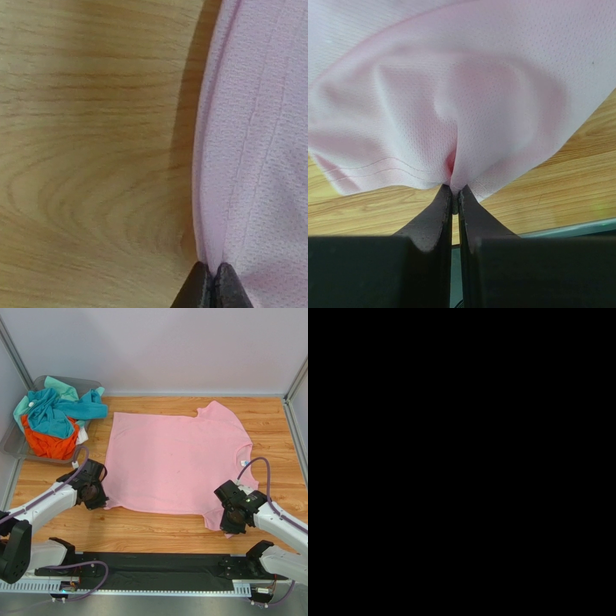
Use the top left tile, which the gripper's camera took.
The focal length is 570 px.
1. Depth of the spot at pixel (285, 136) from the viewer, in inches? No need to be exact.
6 inches
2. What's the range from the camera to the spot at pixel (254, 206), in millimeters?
150 millimeters
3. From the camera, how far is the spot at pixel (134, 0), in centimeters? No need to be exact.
12 centimeters
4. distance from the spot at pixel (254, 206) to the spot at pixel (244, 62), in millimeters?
40 millimeters
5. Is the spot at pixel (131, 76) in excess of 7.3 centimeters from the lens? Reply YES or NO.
YES
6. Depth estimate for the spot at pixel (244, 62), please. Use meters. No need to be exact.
0.13 meters
